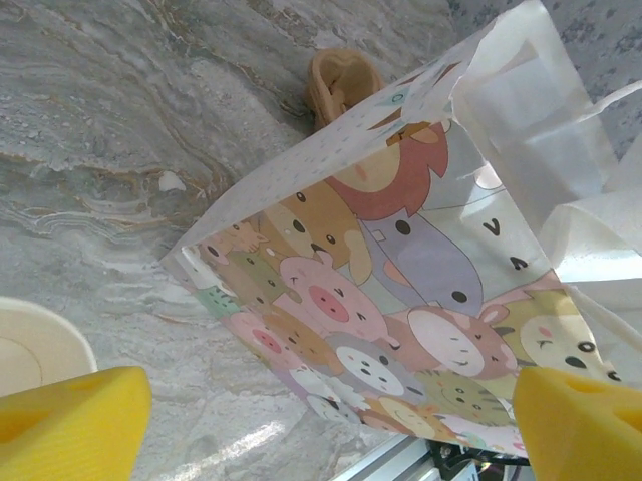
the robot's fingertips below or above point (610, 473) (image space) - above
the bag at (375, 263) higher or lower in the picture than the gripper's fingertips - higher
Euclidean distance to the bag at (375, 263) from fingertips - 7cm
